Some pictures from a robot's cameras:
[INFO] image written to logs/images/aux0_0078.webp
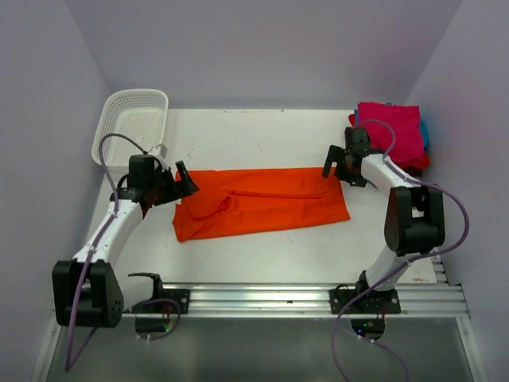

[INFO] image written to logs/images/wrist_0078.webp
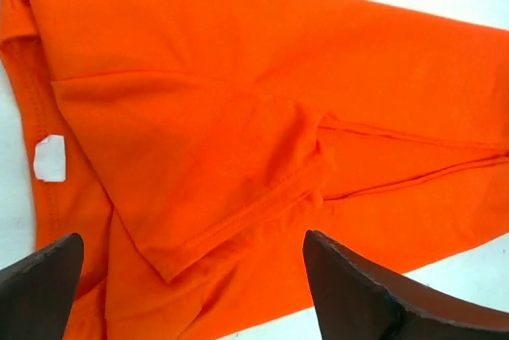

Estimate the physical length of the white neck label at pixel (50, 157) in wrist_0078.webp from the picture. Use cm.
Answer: 2.6 cm
